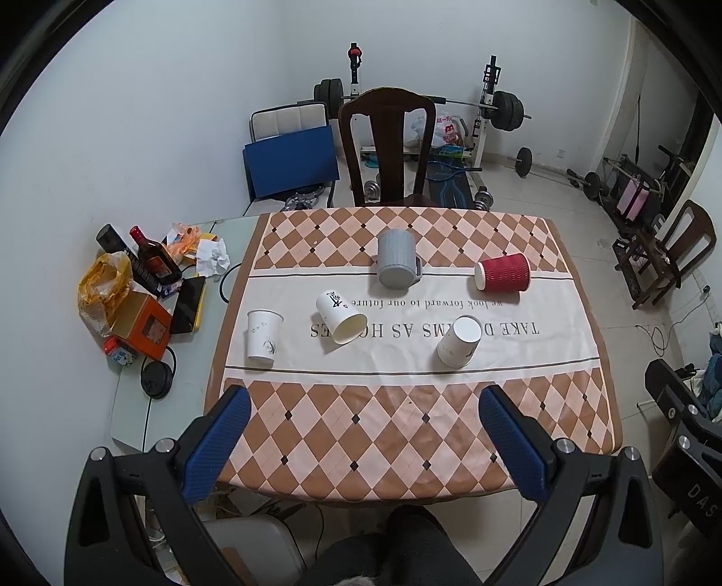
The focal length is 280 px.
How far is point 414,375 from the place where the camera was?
1.672 ft

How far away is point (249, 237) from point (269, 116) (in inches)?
37.03

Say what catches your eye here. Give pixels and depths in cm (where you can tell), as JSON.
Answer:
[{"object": "yellow bag", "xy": [102, 284]}, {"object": "weight bench", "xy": [488, 108], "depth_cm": 161.0}, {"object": "red ribbed cup", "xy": [502, 273], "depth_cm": 55.1}, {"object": "white paper cup", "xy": [263, 336], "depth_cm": 50.2}, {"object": "grey mug", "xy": [396, 265], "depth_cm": 56.2}, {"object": "wooden chair", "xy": [388, 144], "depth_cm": 108.7}]

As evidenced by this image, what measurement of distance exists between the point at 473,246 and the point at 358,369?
0.45 metres

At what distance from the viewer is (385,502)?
0.39 m

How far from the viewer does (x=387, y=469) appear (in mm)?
416

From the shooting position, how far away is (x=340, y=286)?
2.058 ft

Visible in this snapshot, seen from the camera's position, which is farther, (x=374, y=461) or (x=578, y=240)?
(x=578, y=240)

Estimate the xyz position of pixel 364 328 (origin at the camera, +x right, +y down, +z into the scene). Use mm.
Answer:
(1, 48, 565)

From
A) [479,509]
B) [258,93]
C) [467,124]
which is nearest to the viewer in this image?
[479,509]

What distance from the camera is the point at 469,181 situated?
6.790 ft

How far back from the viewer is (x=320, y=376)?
0.52 m

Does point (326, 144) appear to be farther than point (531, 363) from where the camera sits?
Yes

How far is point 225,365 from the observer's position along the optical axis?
1.726 feet

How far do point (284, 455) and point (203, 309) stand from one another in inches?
16.05

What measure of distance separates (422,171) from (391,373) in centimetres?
113.9

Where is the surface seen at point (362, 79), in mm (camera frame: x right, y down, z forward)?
(-16, -1874, 1711)

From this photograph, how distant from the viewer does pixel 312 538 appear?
0.84m
